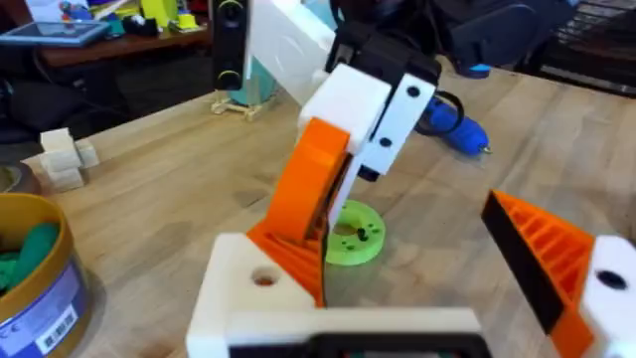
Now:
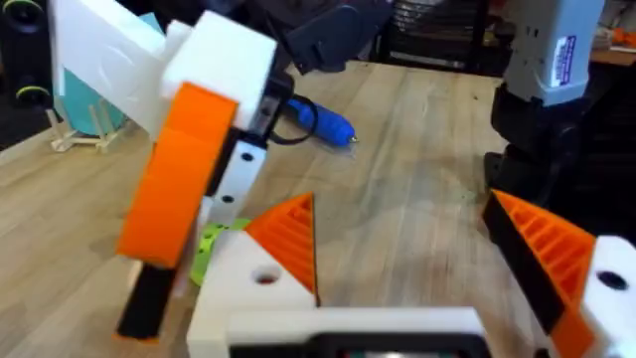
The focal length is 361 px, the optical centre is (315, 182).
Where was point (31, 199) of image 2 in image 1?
[190, 148]
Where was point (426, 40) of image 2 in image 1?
[591, 56]
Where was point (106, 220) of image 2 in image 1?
[244, 177]
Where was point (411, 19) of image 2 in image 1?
[577, 31]
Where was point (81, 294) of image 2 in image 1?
[217, 233]
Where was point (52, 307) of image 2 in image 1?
[195, 237]
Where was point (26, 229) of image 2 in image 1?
[184, 171]
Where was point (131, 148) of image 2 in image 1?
[271, 121]
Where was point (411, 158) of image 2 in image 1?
[550, 182]
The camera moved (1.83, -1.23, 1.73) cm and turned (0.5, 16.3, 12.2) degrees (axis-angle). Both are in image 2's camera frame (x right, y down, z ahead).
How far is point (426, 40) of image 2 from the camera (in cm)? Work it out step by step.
Same point in image 1: (591, 56)
Lens distortion: small
With the camera's turn undone = (591, 56) rotated by (-0.5, -16.3, -12.2) degrees = (428, 39)
Disparity in x = 428 - 426 = 2 px, too small to triangulate
Depth ≈ 184.4 cm
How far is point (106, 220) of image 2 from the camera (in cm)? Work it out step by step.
Same point in image 1: (244, 177)
Lens distortion: small
With the camera's turn undone = (244, 177) rotated by (-0.5, -16.3, -12.2) degrees = (129, 208)
Disparity in x = 129 - 106 = 23 px
Pixels from centre = 129 - 315 = -186 px
Depth = (focal length · move right - pixels from centre · move ahead) / disparity = (361 · 1.83 - (-186) · 1.73) / 23 = (660.63 - (-321.78)) / 23 = 982.41 / 23 = 42.7 cm
